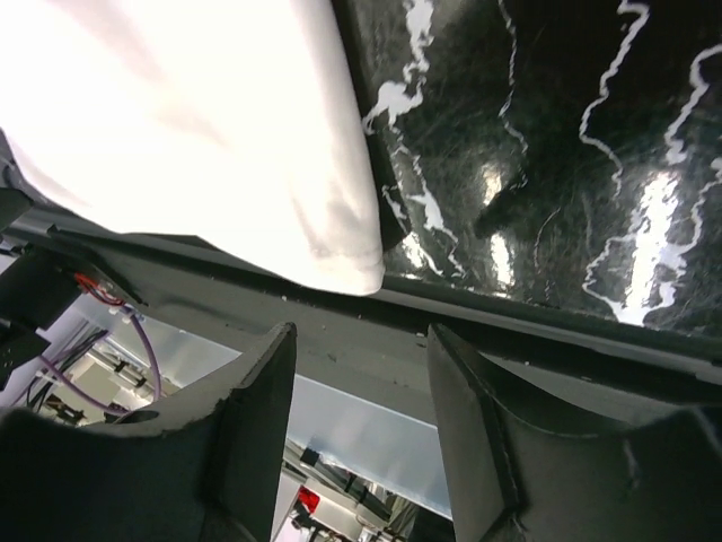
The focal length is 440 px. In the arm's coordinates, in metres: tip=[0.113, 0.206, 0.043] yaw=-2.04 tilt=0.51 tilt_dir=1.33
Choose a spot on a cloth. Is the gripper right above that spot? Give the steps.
Cloth: pixel (182, 117)
Where the gripper would land: (406, 257)
Gap right in the picture ≈ -0.072 m
Gap up in the picture ≈ 0.049 m
Picture right, in the arm's axes = (cos(yaw), sin(yaw)) = (cos(-2.04), sin(-2.04)) = (-0.452, -0.892)
Picture up, in the arm's axes = (-sin(yaw), cos(yaw)) = (0.892, -0.452)
Move = gap right · picture right + gap up · picture up = -0.072 · (-0.452, -0.892) + 0.049 · (0.892, -0.452) = (0.076, 0.042) m
New position = tip + move = (0.113, 0.206) + (0.076, 0.042) = (0.189, 0.248) m
Distance to move = √(0.076² + 0.042²) = 0.087 m
Lined up (within 0.02 m)? 0.087 ≥ 0.02, so no
